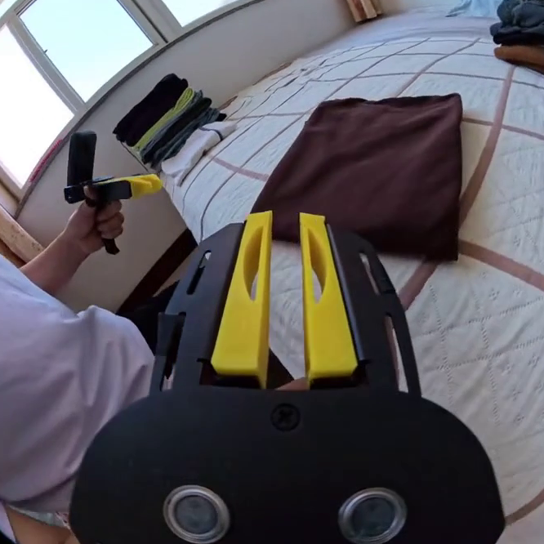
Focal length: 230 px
Query: 20 centimetres: is the spot at 207,318 farther than that from the camera? Write 1 for yes and 0 for no.
Result: 0
Query: 10 centimetres: is the spot at 172,321 farther than that from the camera? Write 1 for yes and 0 for no.
Result: 0
Query: 6 centimetres: is the spot at 345,268 farther than that from the camera? Write 1 for yes and 0 for no.
Result: 1
Query: 9 centimetres: is the spot at 376,440 farther than that from the camera? Write 1 for yes and 0 for no.
Result: 0
Query: 20 centimetres: is the spot at 479,277 farther than that from the camera? Write 1 for yes and 0 for no.
Result: 0
Query: 30 centimetres: is the spot at 387,160 farther than that from the camera? Write 1 for yes and 0 for no.
Result: 0
